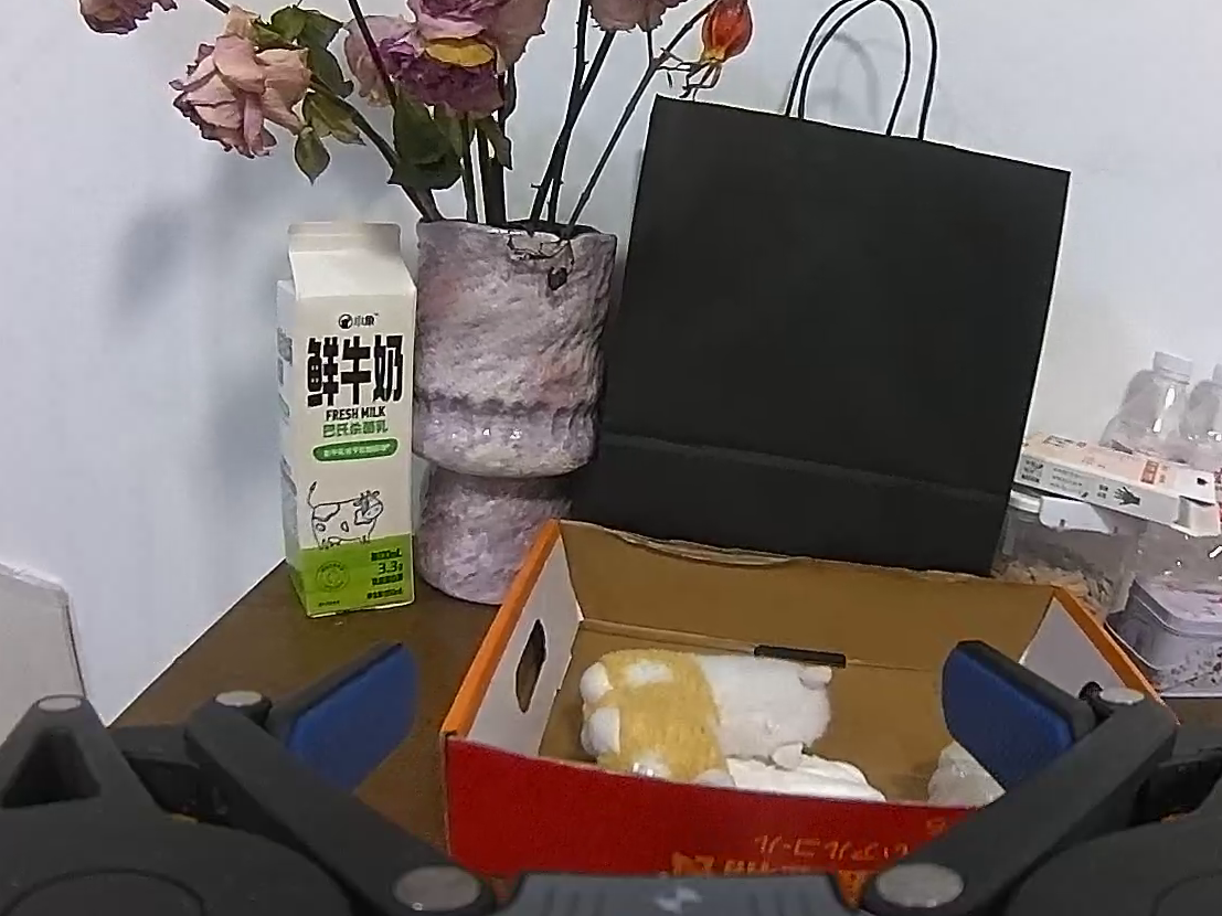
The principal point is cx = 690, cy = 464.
**Question:** position of the yellow-and-white plush toy wrt camera, x right, y down, z forward, units centimeters?
**Answer:** (0.7, 10.9, 33.5)

